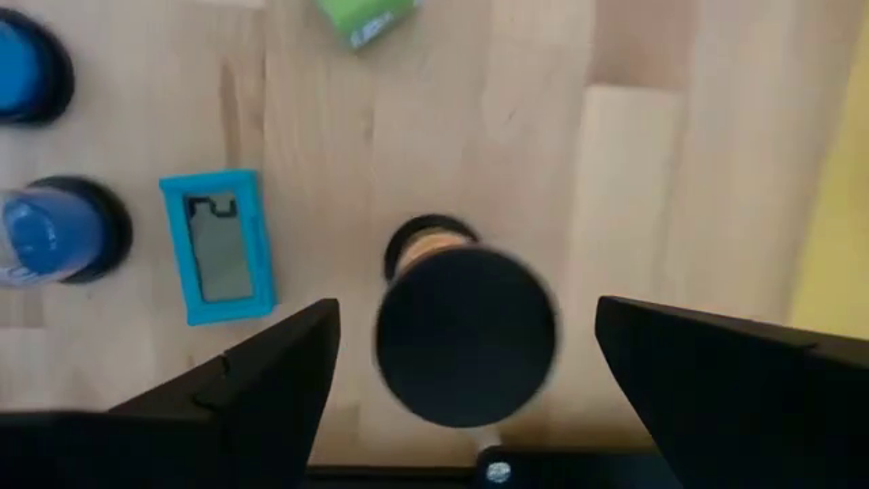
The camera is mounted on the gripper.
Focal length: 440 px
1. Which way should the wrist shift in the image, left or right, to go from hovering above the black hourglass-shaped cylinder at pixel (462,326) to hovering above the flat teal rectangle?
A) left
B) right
A
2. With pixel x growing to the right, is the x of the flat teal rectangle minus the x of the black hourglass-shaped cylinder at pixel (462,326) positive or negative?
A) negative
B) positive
A
